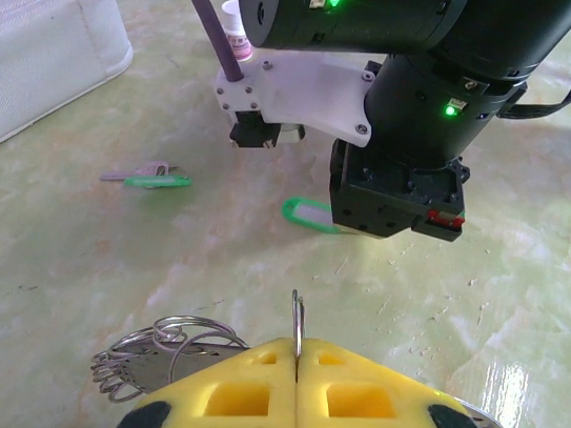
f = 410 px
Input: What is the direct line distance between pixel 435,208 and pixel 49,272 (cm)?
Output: about 24.6cm
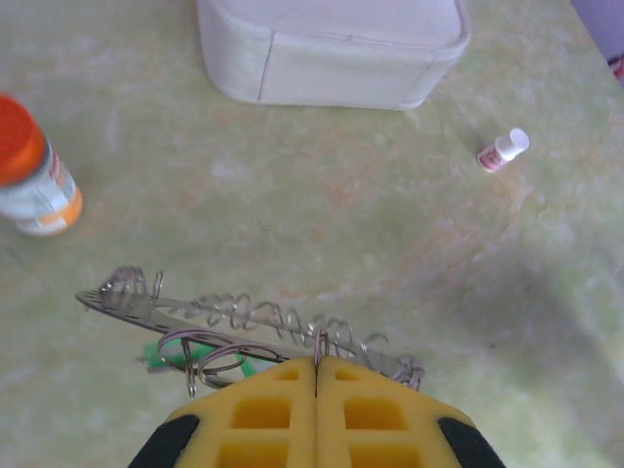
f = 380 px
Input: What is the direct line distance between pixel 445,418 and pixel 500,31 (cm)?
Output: about 62.4cm
